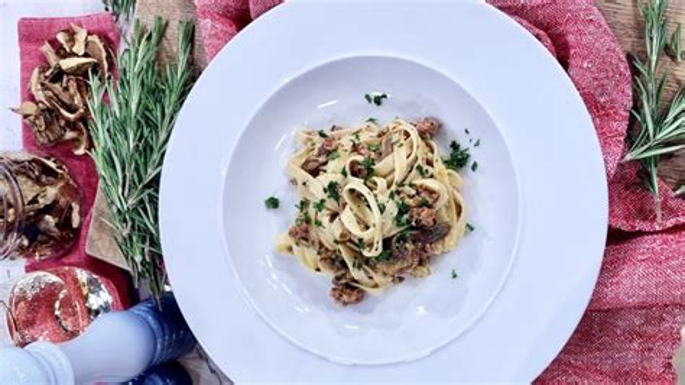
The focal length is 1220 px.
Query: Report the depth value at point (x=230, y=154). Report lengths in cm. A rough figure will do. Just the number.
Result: 79
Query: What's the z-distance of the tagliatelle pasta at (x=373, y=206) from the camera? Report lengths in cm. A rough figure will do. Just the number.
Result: 78
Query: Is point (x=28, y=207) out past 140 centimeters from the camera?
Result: No
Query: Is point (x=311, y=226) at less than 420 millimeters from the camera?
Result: No
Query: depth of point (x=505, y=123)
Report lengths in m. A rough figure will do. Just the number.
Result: 0.77
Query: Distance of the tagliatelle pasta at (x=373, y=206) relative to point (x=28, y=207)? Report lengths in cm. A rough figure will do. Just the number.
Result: 24
